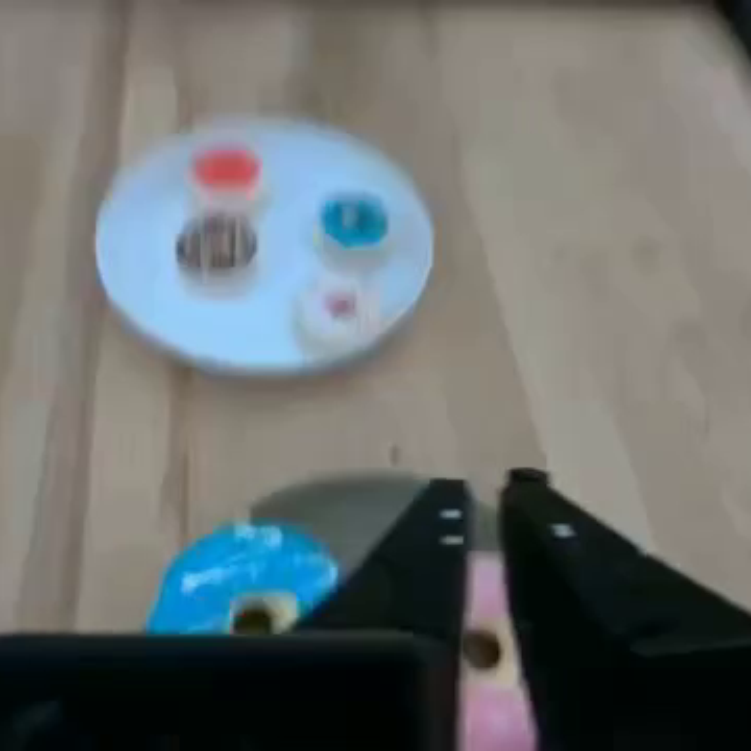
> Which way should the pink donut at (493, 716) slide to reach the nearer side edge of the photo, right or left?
Right
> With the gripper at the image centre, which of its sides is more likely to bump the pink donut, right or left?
Right
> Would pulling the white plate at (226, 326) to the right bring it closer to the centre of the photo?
Yes
